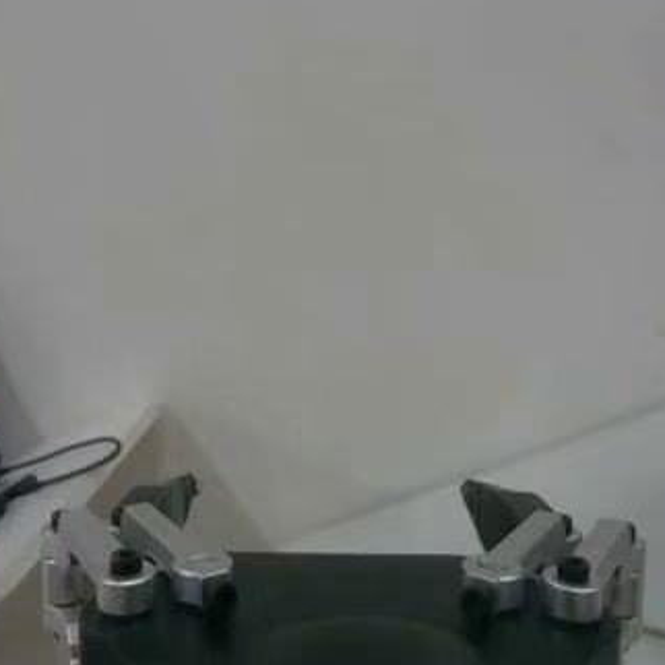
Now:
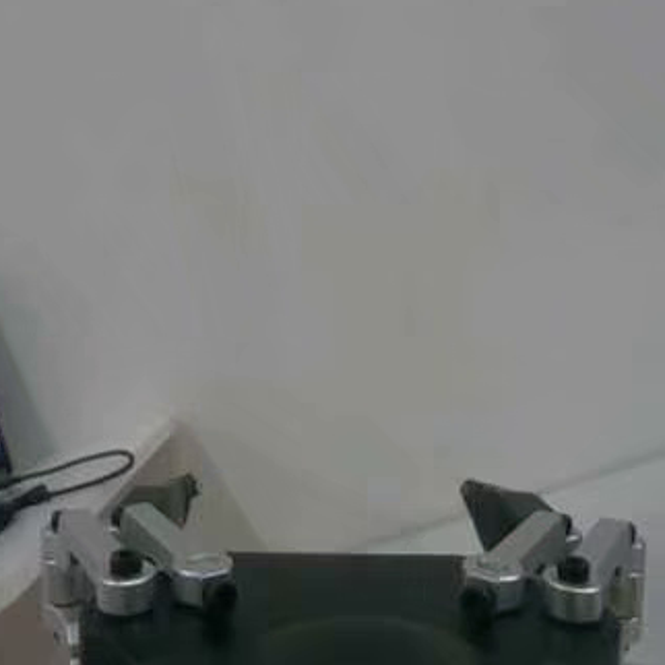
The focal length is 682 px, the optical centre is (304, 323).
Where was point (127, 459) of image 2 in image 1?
[113, 445]
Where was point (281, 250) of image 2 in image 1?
[257, 233]
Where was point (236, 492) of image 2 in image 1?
[223, 471]
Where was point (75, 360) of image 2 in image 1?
[57, 349]
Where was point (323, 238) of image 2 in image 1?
[297, 219]
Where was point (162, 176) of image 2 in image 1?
[134, 163]
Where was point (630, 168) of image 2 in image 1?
[596, 140]
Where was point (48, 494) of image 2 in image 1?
[37, 484]
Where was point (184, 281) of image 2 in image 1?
[162, 267]
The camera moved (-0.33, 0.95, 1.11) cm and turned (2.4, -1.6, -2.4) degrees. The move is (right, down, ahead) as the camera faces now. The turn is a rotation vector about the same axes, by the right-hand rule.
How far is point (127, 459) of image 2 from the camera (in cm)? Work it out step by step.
Same point in image 1: (113, 445)
Lens distortion: small
Without the rotation = (113, 445) rotated by (-2.4, 1.6, 2.4) degrees = (126, 466)
Parallax in y = 466 - 459 = 7 px, too small to triangulate
Depth ≈ 60.1 cm
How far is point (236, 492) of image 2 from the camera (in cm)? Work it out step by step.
Same point in image 1: (223, 471)
Lens distortion: small
Without the rotation = (223, 471) rotated by (-2.4, 1.6, 2.4) degrees = (235, 498)
Parallax in y = 498 - 492 = 6 px, too small to triangulate
Depth ≈ 74.4 cm
